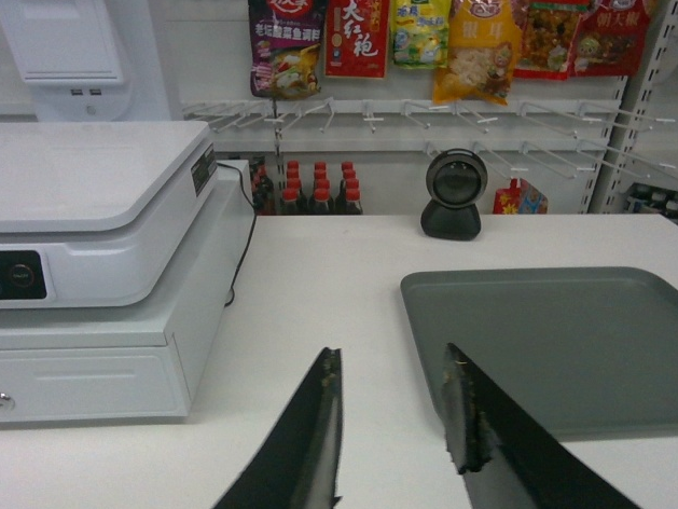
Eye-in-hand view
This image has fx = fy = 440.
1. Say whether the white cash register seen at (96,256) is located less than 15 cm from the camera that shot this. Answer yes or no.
No.
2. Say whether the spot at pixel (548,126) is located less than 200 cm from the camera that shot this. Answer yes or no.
Yes.
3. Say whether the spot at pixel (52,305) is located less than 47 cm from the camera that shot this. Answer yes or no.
Yes.
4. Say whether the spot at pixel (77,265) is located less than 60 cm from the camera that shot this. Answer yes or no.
Yes.
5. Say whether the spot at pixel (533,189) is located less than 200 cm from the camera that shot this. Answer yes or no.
Yes.
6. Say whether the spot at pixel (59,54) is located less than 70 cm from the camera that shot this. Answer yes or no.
Yes.
